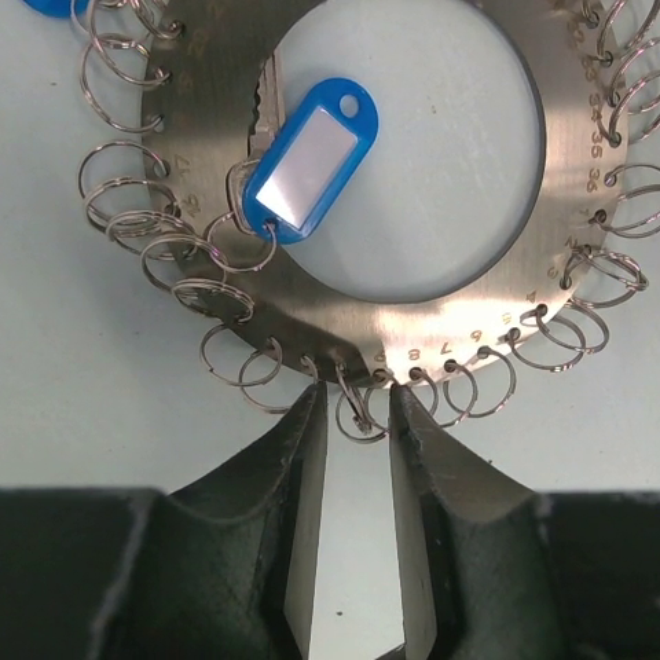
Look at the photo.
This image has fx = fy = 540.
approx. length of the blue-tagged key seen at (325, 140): 5.1 cm
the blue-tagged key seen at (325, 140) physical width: 2.3 cm
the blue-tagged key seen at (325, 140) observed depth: 15.2 cm
